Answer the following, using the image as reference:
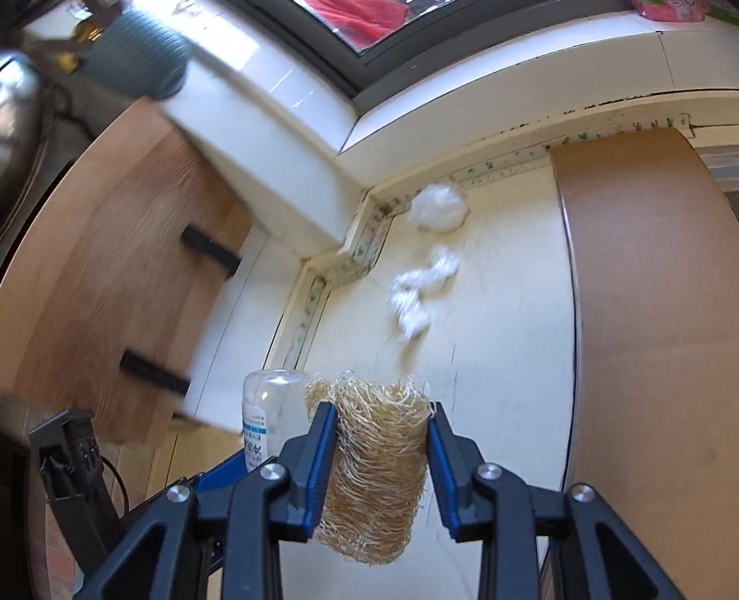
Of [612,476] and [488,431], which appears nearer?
[612,476]

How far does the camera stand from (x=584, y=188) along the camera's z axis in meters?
0.229

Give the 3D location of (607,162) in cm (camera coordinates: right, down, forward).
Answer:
(22.3, -13.8, 22.1)

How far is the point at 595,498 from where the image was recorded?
5.5cm

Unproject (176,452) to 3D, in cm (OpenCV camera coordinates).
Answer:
(-48.4, 36.3, 61.7)

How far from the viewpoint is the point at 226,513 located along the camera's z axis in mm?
62

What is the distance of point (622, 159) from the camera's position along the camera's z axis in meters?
0.210

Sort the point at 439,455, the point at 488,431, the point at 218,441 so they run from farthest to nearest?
1. the point at 218,441
2. the point at 488,431
3. the point at 439,455

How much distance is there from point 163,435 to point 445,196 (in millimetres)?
387

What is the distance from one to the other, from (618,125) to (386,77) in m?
0.313

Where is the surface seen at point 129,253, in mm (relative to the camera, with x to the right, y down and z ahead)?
(-224, -49, 235)

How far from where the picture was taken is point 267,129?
33.9 centimetres

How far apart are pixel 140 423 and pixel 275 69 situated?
45.6 cm

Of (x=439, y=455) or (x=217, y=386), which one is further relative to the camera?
(x=217, y=386)

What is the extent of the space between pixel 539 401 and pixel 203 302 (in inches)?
13.15

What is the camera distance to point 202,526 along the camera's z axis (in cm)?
5.9

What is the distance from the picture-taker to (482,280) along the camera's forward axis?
0.904 ft

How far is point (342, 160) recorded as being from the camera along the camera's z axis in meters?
0.405

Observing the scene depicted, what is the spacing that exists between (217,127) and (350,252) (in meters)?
0.227

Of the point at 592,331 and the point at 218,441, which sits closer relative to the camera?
the point at 592,331

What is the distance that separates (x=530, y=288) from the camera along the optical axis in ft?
0.778

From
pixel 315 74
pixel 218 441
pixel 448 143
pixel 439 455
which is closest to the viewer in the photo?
pixel 439 455

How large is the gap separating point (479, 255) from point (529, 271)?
0.060m
